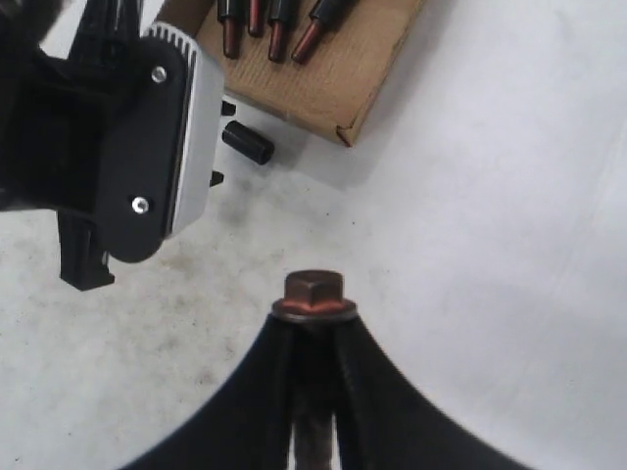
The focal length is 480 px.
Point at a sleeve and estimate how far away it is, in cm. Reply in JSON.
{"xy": [246, 142], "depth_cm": 32.5}
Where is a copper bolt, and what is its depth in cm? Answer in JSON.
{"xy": [313, 298], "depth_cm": 10.6}
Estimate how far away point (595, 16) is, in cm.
29.9
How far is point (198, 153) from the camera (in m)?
0.164
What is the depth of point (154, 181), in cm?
16.2
